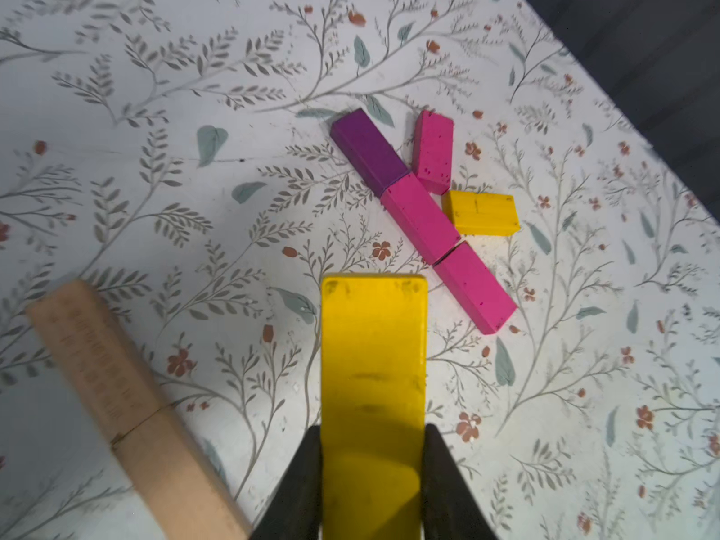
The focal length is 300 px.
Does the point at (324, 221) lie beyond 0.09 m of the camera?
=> yes
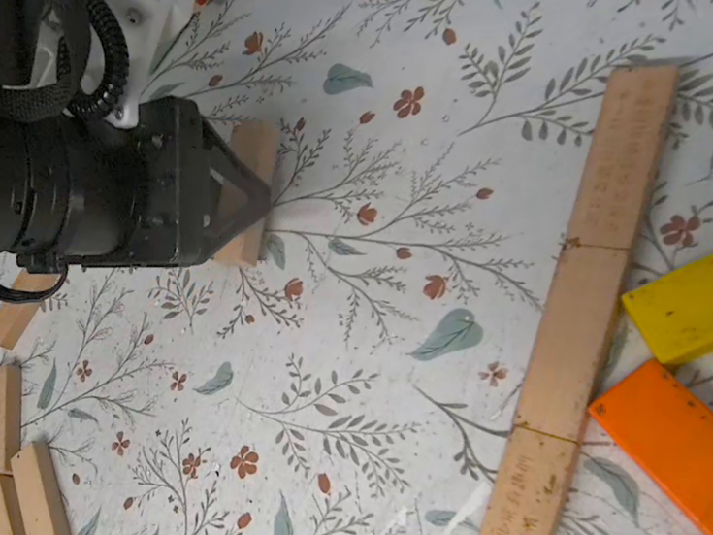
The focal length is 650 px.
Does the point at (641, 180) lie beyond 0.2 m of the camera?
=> yes
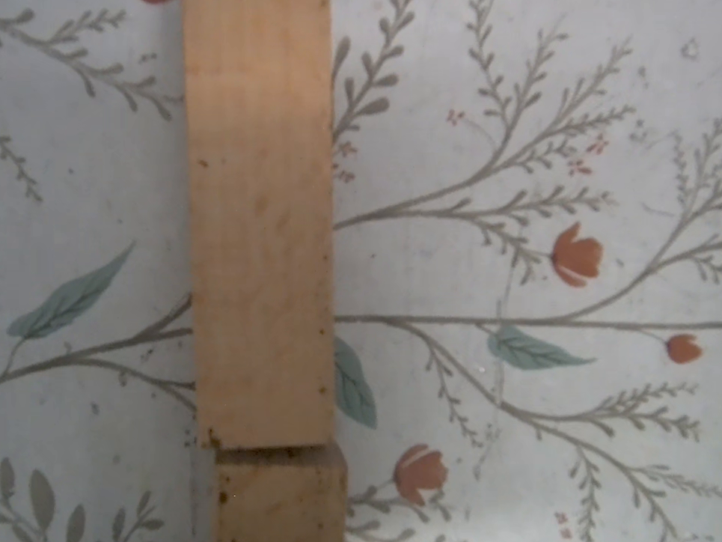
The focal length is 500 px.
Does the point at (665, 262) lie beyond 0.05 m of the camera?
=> yes
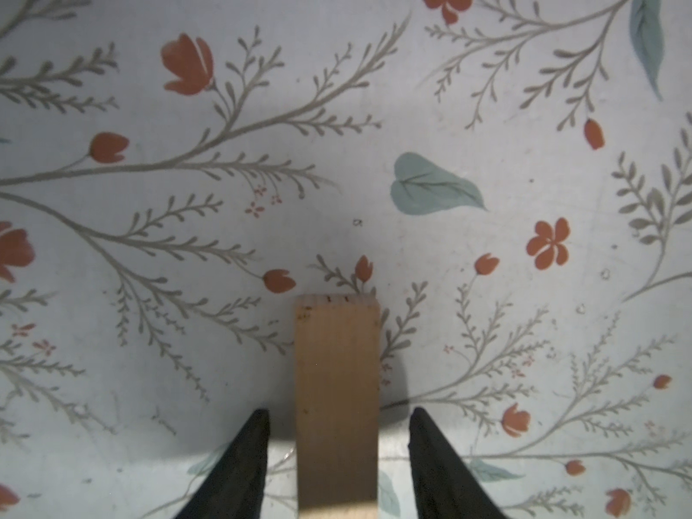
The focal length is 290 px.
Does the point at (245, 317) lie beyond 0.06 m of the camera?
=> yes
